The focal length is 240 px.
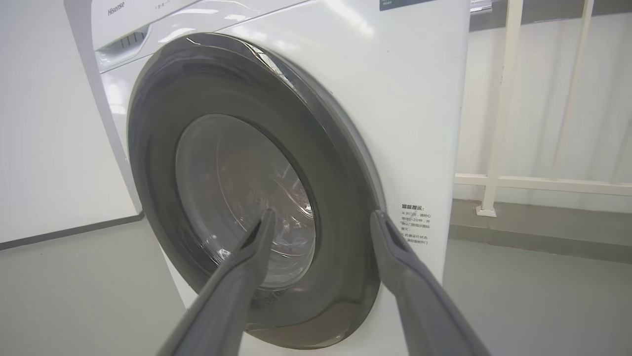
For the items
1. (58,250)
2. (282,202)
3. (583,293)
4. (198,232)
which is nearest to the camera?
(282,202)

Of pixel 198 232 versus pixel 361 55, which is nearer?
pixel 361 55

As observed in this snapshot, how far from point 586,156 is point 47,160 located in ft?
7.963

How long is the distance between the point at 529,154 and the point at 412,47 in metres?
0.931

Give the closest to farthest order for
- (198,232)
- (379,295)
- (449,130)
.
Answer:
(449,130) → (379,295) → (198,232)

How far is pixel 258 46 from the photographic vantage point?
0.252 meters

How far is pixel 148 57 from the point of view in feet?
1.189

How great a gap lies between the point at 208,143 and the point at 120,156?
1436 millimetres

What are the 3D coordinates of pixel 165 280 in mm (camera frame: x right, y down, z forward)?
(-561, 391, 898)

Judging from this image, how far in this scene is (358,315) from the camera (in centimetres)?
28.8

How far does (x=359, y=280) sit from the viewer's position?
10.66 inches

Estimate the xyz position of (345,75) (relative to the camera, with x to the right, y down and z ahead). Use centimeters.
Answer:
(3.0, -10.1, 24.1)

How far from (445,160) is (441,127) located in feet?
0.103

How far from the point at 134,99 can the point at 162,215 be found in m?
0.217

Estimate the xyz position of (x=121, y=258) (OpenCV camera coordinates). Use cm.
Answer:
(-88.0, 37.3, 107.5)

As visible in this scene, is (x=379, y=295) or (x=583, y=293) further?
(x=583, y=293)

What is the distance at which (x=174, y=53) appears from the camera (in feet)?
0.950

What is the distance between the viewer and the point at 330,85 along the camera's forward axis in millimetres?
251

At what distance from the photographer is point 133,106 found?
0.368m

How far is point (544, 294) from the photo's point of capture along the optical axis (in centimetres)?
66.1

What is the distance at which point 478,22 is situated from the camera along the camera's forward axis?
761mm

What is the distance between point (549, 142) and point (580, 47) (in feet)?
0.985

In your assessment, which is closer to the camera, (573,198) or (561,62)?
(561,62)
